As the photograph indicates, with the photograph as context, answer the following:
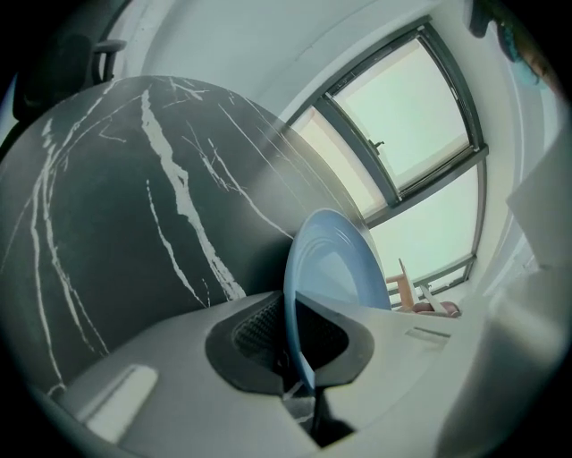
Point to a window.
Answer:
(416, 117)

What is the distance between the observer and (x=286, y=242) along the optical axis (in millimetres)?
148

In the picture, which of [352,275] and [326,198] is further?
[326,198]

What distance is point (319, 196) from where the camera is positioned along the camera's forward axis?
0.282m

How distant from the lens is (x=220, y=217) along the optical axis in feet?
0.354

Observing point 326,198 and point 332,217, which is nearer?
point 332,217

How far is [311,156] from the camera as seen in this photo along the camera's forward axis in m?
0.414

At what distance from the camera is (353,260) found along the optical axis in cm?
21.0

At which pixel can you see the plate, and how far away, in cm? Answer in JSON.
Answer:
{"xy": [326, 267], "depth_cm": 16.4}

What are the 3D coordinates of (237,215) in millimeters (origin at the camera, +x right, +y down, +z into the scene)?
(-45, -11, 121)

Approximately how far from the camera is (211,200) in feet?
0.358

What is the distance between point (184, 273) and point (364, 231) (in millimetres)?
486

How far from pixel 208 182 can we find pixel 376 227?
1.227 m

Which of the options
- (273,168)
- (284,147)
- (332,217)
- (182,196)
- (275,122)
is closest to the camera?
(182,196)

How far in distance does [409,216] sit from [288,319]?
1.296 metres

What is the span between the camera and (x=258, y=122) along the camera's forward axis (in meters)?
0.273

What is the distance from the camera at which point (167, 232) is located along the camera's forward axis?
7.5 centimetres

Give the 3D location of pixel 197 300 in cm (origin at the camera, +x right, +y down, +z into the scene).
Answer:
(-5.5, 4.6, 7.0)

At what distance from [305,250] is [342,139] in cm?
83.1
